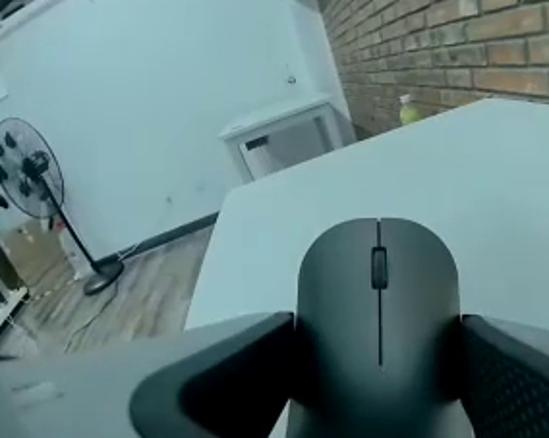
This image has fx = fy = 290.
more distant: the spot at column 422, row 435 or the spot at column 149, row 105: The spot at column 149, row 105
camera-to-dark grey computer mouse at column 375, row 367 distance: 3.5 inches
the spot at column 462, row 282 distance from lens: 6.8 inches
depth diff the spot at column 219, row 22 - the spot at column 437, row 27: 51.7 inches
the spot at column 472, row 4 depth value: 16.2 inches
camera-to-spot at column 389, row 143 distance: 18.3 inches
